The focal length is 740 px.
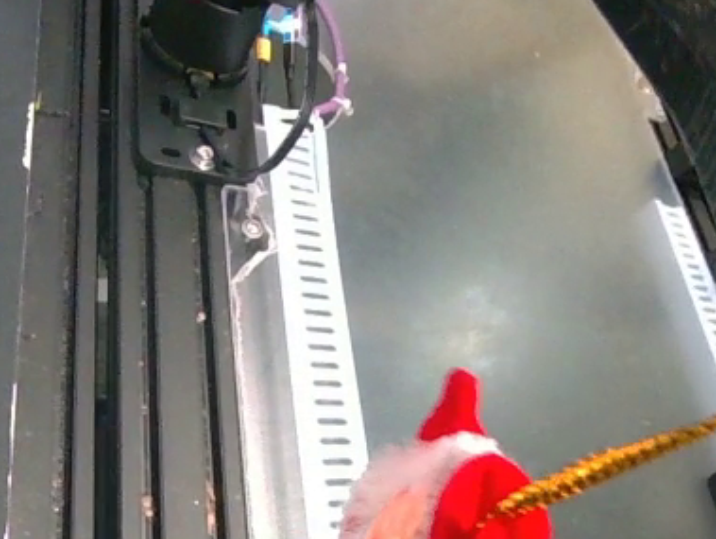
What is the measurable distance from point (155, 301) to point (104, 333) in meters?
0.030

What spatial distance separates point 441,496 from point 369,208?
16.57 inches

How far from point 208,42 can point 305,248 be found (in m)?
0.130

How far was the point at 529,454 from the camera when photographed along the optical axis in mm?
443

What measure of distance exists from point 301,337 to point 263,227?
0.070 m

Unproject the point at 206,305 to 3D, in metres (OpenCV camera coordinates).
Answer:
(-0.080, 0.020, 0.401)

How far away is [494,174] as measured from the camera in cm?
57.3

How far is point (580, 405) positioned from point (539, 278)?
9.9 centimetres

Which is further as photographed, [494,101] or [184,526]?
[494,101]

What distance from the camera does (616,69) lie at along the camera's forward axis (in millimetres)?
761

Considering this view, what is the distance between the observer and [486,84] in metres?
0.633

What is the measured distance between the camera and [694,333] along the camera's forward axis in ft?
1.929

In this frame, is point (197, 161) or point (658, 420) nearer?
point (197, 161)

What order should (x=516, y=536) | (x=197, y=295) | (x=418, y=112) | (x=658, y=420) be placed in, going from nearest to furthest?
(x=516, y=536) → (x=197, y=295) → (x=658, y=420) → (x=418, y=112)

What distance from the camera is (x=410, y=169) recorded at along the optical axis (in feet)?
1.740

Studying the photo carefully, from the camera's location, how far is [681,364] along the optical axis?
1.835 ft

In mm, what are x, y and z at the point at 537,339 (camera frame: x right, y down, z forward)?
(123, 48, 500)

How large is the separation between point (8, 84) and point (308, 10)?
17.1cm

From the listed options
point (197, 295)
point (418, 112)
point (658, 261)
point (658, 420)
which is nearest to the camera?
point (197, 295)

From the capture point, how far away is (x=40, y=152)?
1.328 ft

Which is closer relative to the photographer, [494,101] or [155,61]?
[155,61]

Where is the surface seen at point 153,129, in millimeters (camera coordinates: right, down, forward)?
(-114, -78, 431)

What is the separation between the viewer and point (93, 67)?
454 mm
